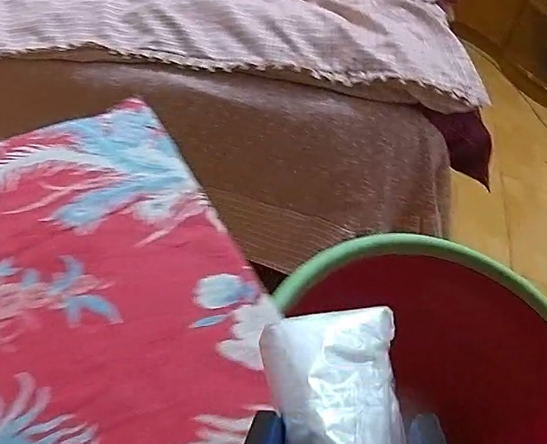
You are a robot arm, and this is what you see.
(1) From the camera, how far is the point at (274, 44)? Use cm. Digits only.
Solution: 67.5
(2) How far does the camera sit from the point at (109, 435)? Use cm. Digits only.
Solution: 18.4
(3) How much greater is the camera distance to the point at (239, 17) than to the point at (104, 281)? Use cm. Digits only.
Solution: 45.5
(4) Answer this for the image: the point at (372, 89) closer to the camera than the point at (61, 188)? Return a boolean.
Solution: False
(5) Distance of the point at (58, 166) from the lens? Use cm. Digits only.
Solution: 31.9
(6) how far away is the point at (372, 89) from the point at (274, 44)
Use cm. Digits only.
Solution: 15.8
